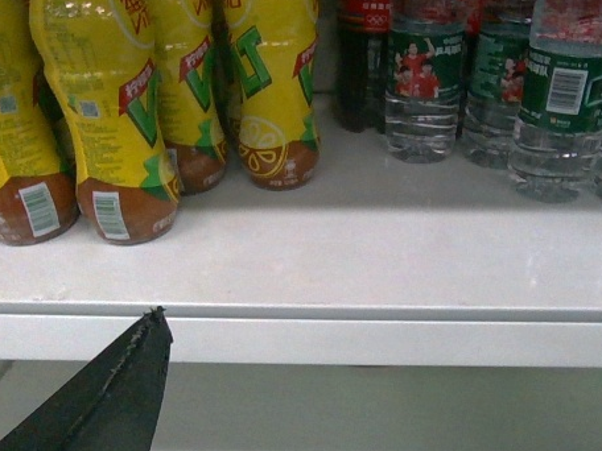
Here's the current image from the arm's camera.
From the camera, how far is the surface at (428, 173)? Answer in a sentence. Answer: It's about 46.0 centimetres away.
Where along the depth axis is the surface at (275, 112), counting from the camera? Tell me briefly. Answer: Approximately 40.1 centimetres.
Depth estimate for the surface at (283, 435), please. Tell me briefly. Answer: Looks like 53.8 centimetres.
Depth reading at the surface at (489, 40)? Tell me briefly. Answer: Around 41.7 centimetres.
Pick the farther one: the surface at (246, 36) or the surface at (461, 449). Answer in a sentence. Answer: The more distant is the surface at (461, 449).
Say the depth of the surface at (395, 325). Tell me briefly. Answer: Roughly 31.1 centimetres from the viewpoint.
The surface at (246, 36) from the surface at (461, 449), distance? Tell me briefly. Answer: About 42.7 centimetres apart.
